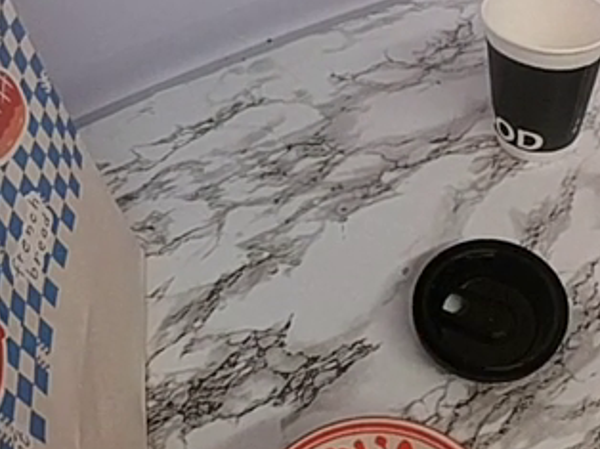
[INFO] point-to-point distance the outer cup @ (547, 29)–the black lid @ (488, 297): 18.5 centimetres
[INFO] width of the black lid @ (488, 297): 9.0 centimetres
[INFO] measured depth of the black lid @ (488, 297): 37.2 centimetres
